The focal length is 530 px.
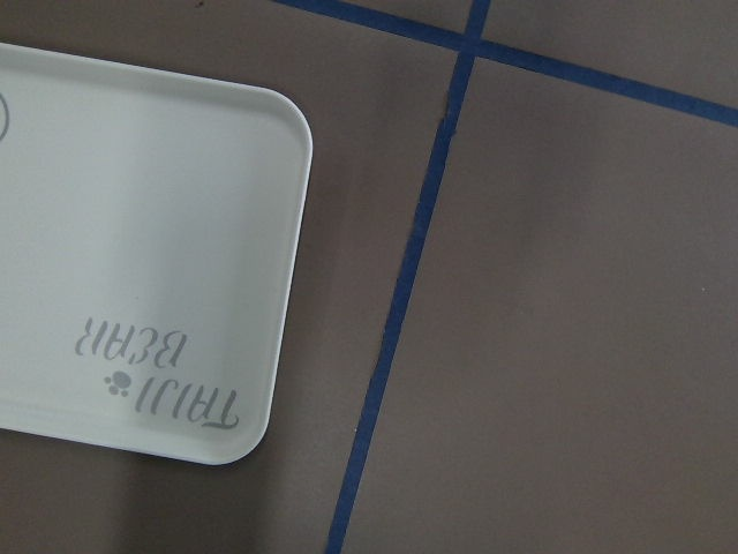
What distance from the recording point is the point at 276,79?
1.038 feet

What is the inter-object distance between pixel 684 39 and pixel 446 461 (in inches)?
11.52

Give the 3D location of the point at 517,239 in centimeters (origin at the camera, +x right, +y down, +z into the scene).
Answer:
(8.9, -2.2, 32.4)

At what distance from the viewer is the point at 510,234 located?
324 millimetres

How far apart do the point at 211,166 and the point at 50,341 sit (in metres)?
0.146

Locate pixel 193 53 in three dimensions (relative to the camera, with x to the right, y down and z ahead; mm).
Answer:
(-105, -131, 315)

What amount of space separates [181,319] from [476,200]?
0.193 metres

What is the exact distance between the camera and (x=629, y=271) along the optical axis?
0.326 m

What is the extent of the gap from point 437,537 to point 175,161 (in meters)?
0.283

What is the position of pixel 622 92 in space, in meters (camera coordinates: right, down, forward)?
(0.151, -0.109, 0.319)

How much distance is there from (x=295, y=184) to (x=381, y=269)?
7.2 centimetres

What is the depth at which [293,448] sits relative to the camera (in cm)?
33.2

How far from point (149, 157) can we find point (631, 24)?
29.7 centimetres

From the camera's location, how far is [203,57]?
31.5 cm

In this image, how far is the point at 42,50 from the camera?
12.24 inches

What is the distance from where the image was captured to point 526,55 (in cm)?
31.7

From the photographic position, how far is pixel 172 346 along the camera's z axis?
32.6cm

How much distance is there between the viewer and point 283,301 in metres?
0.322
